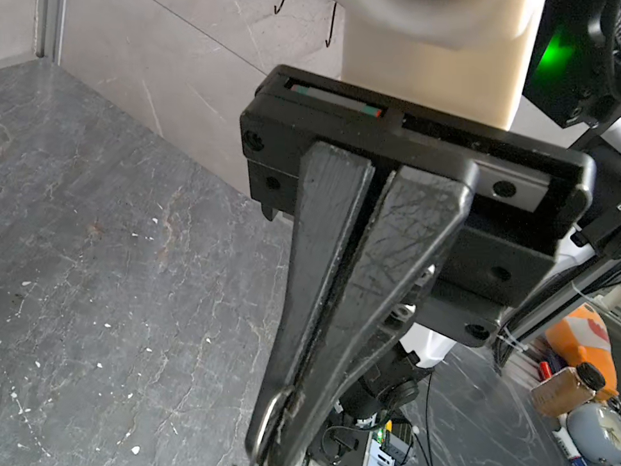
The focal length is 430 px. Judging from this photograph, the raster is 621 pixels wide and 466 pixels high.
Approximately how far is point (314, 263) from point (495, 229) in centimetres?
6.1

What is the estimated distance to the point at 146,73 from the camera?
31.80 inches

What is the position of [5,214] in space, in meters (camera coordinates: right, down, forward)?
(-0.397, -0.023, 0.518)

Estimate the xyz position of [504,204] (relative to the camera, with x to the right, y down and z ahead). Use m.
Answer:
(0.058, -0.008, 0.139)

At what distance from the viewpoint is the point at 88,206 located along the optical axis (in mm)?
595

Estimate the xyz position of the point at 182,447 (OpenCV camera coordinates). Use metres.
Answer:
(-0.140, 0.216, 0.442)

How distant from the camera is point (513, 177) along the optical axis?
0.427 ft

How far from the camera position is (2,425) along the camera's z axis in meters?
0.37

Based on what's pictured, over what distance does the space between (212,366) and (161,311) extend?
0.10m

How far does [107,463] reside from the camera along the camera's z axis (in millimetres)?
393

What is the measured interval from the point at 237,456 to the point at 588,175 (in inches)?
17.68

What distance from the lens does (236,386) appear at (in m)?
0.52

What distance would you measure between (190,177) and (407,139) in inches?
26.68

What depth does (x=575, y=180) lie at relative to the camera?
0.422 ft

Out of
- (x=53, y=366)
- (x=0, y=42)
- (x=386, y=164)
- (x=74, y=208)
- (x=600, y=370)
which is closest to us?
(x=386, y=164)

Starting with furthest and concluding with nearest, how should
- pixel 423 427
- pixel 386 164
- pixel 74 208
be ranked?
pixel 423 427 → pixel 74 208 → pixel 386 164

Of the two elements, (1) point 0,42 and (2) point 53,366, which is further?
(1) point 0,42

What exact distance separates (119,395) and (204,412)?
9.7cm

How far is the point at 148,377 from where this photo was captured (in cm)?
47.3

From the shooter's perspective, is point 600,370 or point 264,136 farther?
point 600,370

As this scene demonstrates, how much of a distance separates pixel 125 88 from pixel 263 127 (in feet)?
2.68

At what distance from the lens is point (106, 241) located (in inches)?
22.44

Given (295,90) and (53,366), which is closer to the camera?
(295,90)
